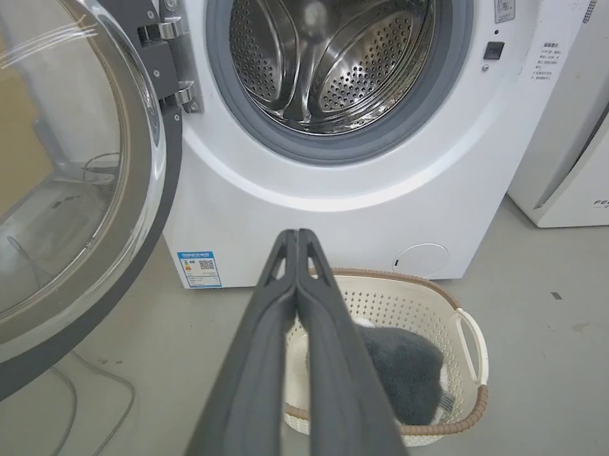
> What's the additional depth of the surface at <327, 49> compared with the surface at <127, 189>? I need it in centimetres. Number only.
39.2
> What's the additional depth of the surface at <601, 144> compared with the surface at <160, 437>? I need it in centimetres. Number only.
16.4
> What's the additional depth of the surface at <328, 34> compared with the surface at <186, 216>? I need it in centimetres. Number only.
15.8
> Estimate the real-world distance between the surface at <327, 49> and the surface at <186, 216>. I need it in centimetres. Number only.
50.9
